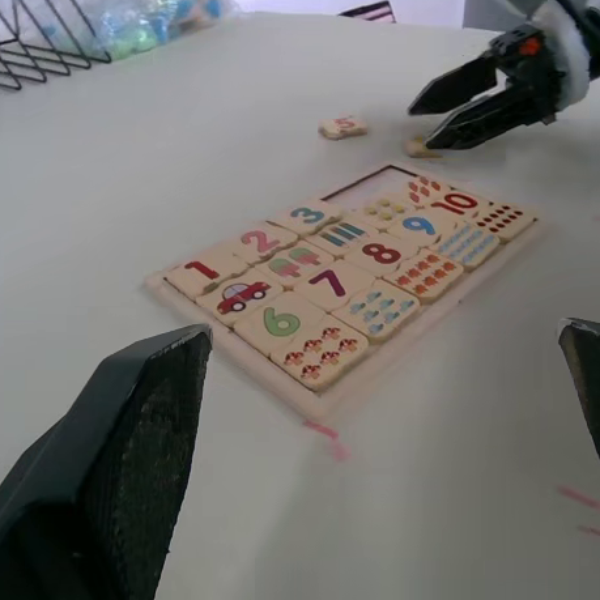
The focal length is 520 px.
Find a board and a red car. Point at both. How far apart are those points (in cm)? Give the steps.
Board: pixel (326, 292), depth ~ 25.2 cm
Red car: pixel (238, 293), depth ~ 25.3 cm
Gap across the image ~ 4.3 cm
Depth gap = 25.3 - 25.2 = 0.1 cm
Straight-line distance = sqrt(gap across the image**2 + depth gap**2) = sqrt(4.3**2 + 0.1**2) = 4.3 cm
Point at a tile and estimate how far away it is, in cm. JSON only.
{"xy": [381, 309], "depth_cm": 24.2}
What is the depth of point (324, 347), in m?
0.223
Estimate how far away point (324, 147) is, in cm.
40.3
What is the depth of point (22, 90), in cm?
52.7
